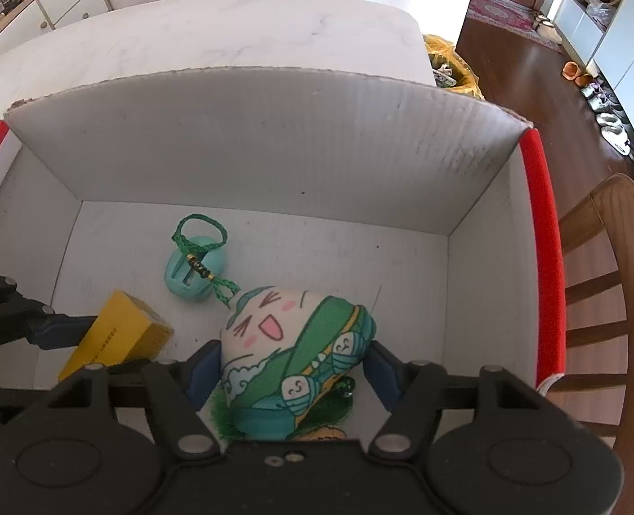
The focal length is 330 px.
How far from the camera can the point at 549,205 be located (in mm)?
96

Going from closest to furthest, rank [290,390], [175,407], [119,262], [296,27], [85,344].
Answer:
[175,407]
[290,390]
[85,344]
[119,262]
[296,27]

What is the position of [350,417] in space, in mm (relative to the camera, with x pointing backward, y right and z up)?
(-154, 18, -80)

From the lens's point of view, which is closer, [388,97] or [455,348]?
[388,97]

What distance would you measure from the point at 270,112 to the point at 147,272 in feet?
0.400

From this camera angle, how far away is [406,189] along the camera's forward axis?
159mm

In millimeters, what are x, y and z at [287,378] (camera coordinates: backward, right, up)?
(-104, -9, -39)

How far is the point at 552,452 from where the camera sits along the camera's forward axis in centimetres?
4.4

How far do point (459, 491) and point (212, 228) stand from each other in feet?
0.592

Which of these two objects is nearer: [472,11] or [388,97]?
[388,97]

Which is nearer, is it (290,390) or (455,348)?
(290,390)

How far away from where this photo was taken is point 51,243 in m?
0.165

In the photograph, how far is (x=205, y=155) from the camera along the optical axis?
0.494 feet

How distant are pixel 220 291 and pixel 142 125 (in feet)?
0.310

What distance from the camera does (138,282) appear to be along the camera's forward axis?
0.592 feet

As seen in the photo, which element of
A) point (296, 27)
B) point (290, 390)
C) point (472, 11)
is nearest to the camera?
point (290, 390)

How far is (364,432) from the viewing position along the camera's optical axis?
0.153 meters

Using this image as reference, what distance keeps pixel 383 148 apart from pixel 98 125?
13.6cm

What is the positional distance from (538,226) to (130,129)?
0.178m

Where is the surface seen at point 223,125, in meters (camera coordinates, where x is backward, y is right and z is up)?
(-0.132, -0.040, 0.057)

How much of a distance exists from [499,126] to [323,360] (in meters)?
0.112

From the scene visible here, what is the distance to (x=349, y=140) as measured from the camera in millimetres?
135

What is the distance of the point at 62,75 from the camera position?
275mm
